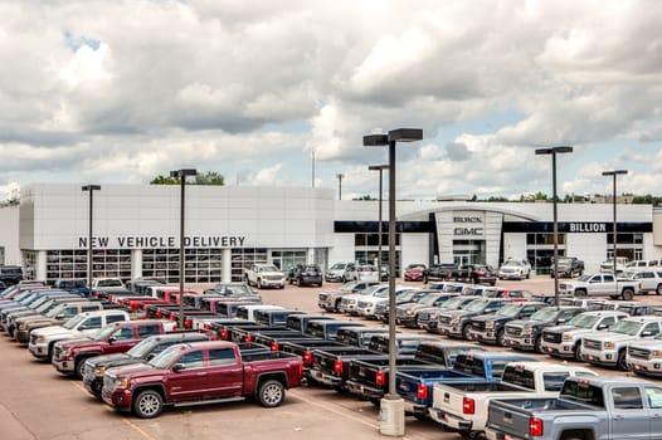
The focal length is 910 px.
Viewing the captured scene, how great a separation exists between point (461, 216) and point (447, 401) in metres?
62.2

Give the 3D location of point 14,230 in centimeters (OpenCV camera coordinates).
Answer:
(-2501, 85, 7189)

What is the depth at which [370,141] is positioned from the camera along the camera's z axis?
19.9 m

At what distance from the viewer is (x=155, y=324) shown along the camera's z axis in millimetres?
26463

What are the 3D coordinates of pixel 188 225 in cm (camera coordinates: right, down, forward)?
(-1054, 42, 6730)

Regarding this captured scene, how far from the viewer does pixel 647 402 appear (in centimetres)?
1674

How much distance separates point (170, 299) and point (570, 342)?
20.8m

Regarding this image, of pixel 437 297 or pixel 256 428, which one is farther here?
pixel 437 297

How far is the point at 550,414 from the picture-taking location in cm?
1553

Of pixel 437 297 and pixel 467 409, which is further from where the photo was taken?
pixel 437 297

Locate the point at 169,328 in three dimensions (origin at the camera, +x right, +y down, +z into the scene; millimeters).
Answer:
(-4919, 3312, 27782)

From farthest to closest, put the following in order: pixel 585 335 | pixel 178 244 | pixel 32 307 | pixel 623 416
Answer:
pixel 178 244
pixel 32 307
pixel 585 335
pixel 623 416

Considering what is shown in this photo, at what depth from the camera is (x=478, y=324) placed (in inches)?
1371

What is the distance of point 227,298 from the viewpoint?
41540 millimetres

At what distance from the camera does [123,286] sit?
5375 cm

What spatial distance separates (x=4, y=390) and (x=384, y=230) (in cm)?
5578

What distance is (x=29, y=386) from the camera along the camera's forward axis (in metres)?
23.4

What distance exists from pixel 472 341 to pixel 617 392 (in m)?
19.0

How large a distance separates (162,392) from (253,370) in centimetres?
219

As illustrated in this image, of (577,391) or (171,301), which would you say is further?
(171,301)

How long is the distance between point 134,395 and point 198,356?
1.67m

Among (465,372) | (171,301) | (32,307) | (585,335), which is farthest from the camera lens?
(171,301)

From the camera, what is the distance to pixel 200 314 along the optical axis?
33.5 meters
